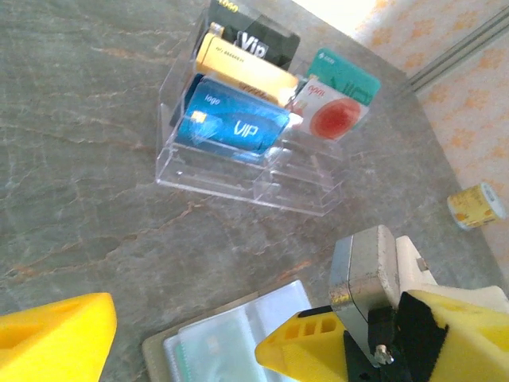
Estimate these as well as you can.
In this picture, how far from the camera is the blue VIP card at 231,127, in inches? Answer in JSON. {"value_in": 10.3}
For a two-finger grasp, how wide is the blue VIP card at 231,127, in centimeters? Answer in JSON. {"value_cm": 4.8}
